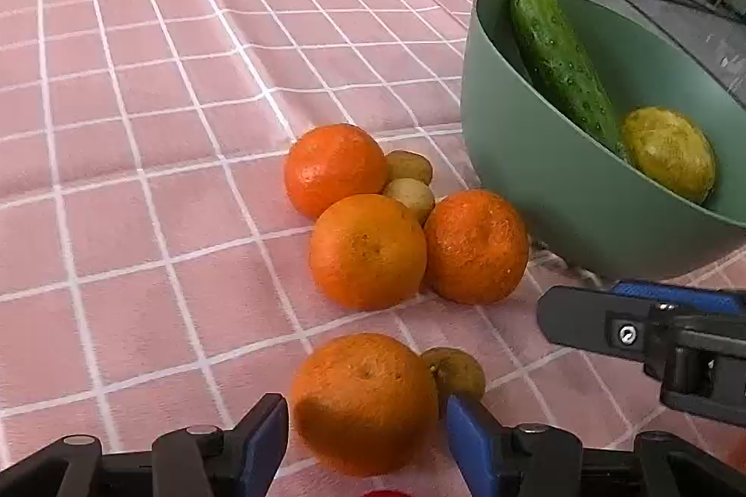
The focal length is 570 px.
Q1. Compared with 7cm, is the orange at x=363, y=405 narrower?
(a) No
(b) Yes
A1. b

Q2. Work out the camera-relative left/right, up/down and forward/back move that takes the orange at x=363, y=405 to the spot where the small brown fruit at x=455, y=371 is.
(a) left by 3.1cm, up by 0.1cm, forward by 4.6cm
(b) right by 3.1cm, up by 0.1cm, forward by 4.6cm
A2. b

